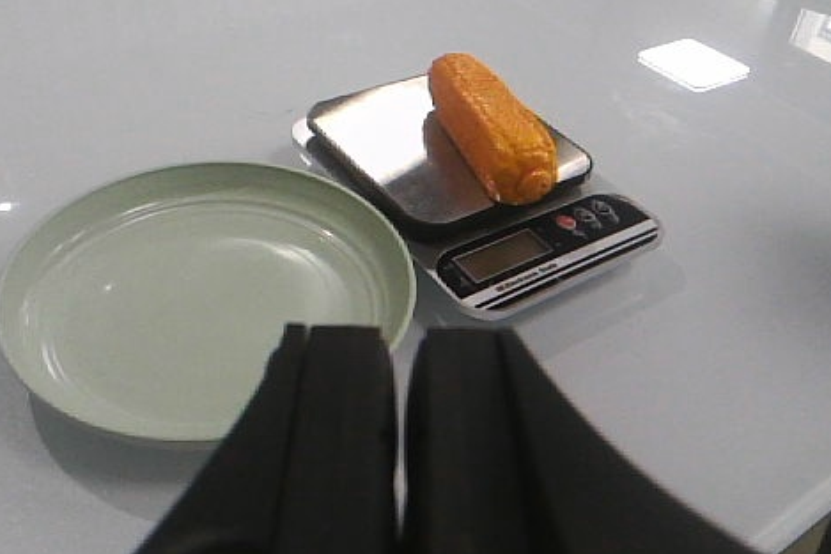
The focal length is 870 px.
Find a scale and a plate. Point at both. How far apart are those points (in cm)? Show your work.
Scale: pixel (497, 257), depth ≈ 46.5 cm
Plate: pixel (146, 303), depth ≈ 43.6 cm
Difference in the image plane ≈ 18.0 cm
Depth difference = 46.5 - 43.6 = 2.9 cm
Straight-line distance = √(difference in the image plane² + depth difference²) = √(18.0² + 2.9²) = 18.2 cm
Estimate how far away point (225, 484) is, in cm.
8.0
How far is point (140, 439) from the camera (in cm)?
34.8
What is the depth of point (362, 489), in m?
0.081
